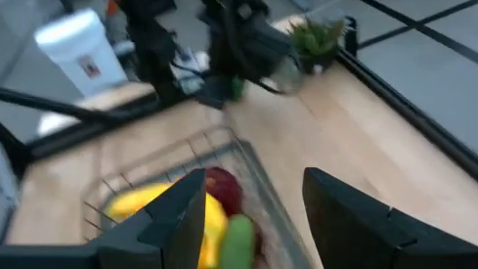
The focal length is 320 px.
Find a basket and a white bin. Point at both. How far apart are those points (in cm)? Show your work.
Basket: at (214, 148), depth ~ 58.8 cm
White bin: at (72, 41), depth ~ 207.8 cm
Gap in the image plane ~ 114.5 cm
Depth gap = 207.8 - 58.8 = 149.0 cm
Total distance = sqrt(gap in the image plane**2 + depth gap**2) = sqrt(114.5**2 + 149.0**2) = 187.9 cm
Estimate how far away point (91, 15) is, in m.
2.144
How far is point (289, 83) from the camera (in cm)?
66.0
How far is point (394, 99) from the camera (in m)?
0.527
